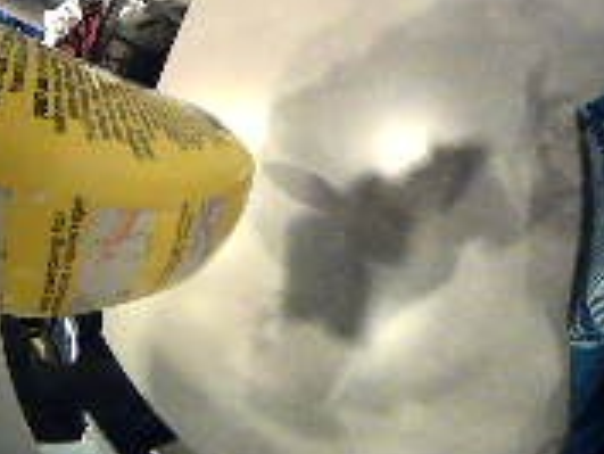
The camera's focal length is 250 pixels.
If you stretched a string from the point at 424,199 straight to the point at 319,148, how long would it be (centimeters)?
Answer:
The distance is about 7.7 centimeters.
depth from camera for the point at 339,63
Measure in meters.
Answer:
About 0.162 meters from the camera.
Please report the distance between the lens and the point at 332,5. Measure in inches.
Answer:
6.2 inches from the camera.
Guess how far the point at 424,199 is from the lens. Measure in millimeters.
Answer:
About 144 millimeters.
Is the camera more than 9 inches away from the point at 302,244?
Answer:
no
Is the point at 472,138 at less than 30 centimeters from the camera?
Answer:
yes
